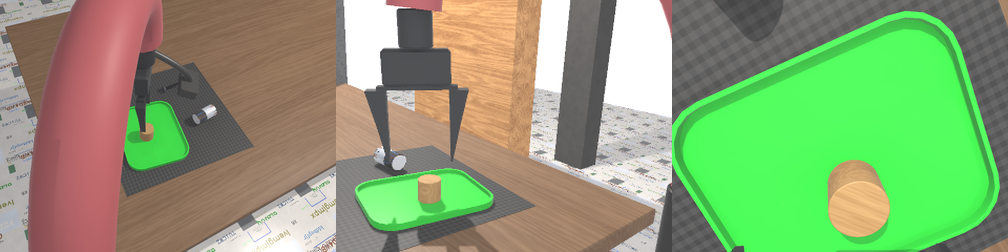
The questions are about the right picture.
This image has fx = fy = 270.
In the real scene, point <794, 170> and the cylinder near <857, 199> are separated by 5.2 cm, point to point.
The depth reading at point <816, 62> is 16.8 cm.
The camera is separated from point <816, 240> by 19.9 cm.
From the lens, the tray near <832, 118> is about 17.7 cm away.
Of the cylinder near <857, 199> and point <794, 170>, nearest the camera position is the cylinder near <857, 199>.
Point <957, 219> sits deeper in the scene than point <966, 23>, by 3.1 cm.
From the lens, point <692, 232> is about 19.5 cm away.
